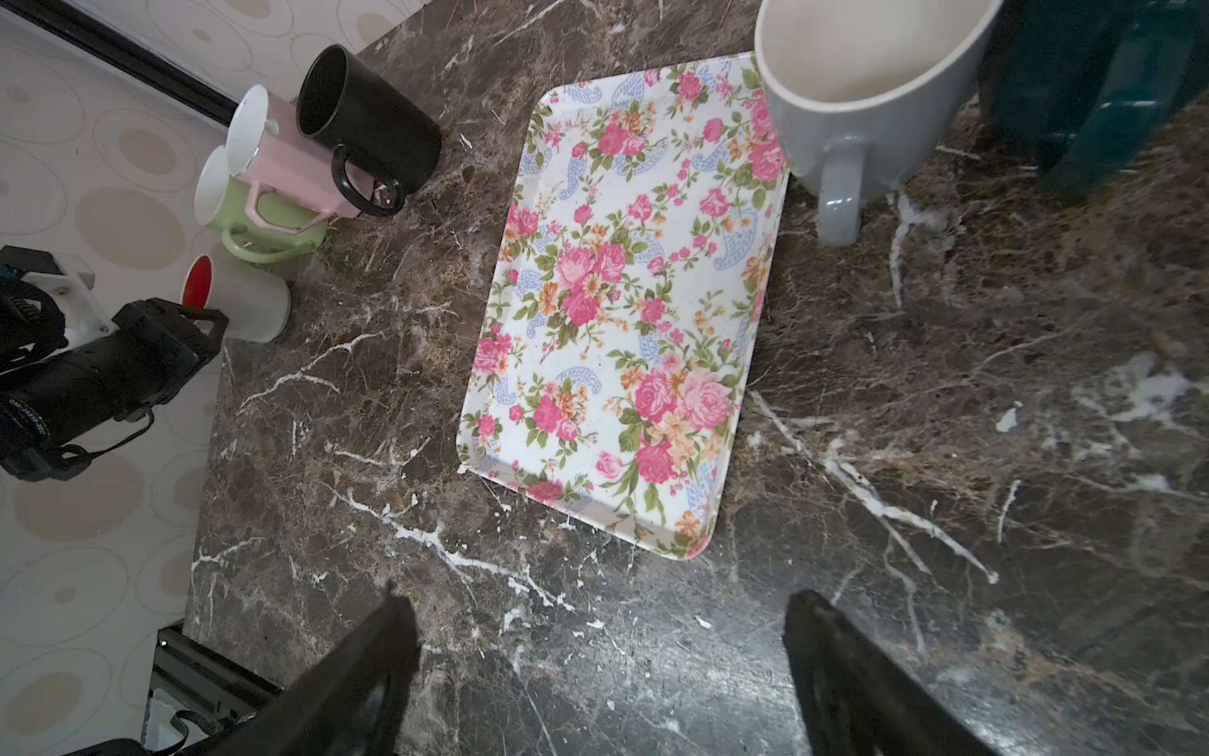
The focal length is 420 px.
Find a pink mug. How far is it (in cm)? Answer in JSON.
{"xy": [274, 159], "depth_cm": 39.0}
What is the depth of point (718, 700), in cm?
23.8
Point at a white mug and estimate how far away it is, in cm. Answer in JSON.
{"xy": [233, 287], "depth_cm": 47.8}
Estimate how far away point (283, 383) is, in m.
0.520
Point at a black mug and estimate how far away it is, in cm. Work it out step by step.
Location: (354, 114)
Opposite edges: (332, 167), (396, 89)
Span in pixels = √((396 - 332)² + (167 - 89)²) = 101 px
True span ≈ 8.9 cm
Distance = focal length · true span / span in pixels = 420 · 8.9 / 101 = 37.0 cm
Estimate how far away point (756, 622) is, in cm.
23.3
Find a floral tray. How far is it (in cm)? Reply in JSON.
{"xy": [644, 213], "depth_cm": 30.1}
